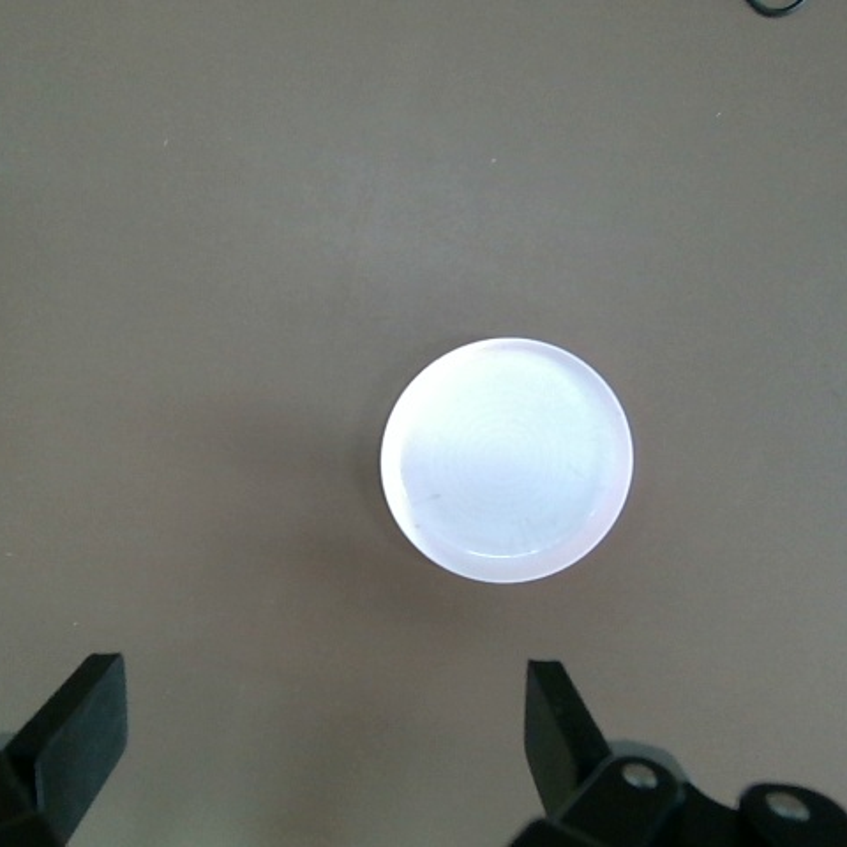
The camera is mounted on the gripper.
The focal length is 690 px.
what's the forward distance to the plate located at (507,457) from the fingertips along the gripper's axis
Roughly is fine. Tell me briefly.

Around 36cm forward.

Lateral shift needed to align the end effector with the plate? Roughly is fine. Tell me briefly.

Just about 11cm to the right.

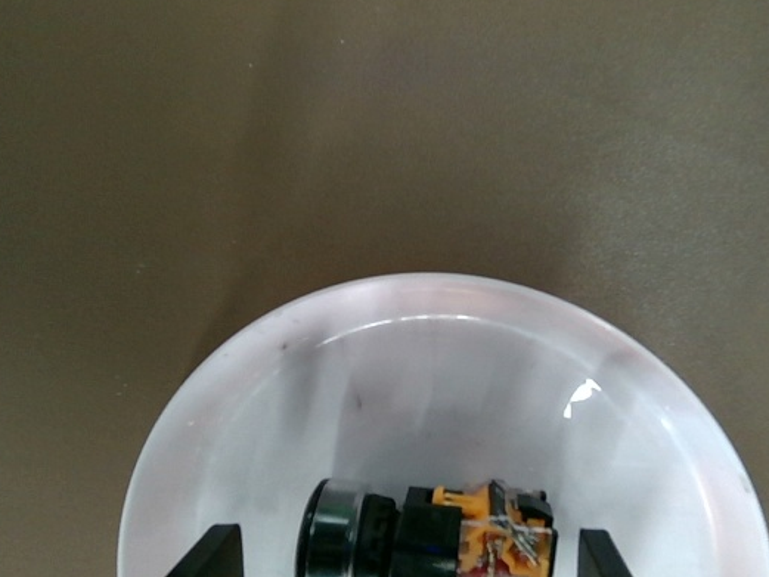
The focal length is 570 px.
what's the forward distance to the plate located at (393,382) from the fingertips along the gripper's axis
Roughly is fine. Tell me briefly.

Around 1cm forward.

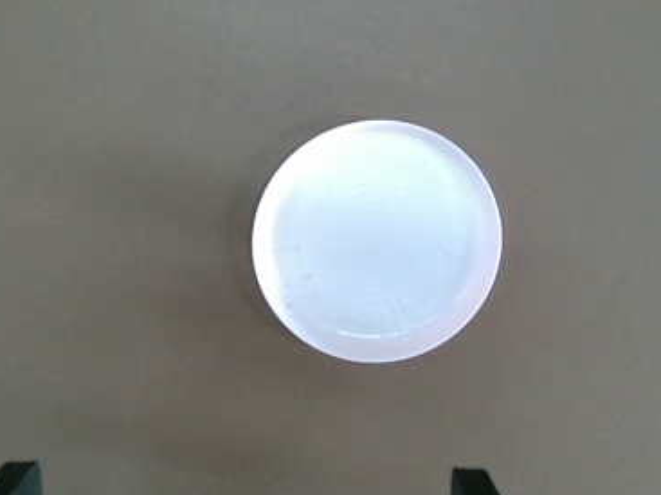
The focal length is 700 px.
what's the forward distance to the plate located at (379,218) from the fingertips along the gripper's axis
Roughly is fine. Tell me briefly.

Around 37cm forward.

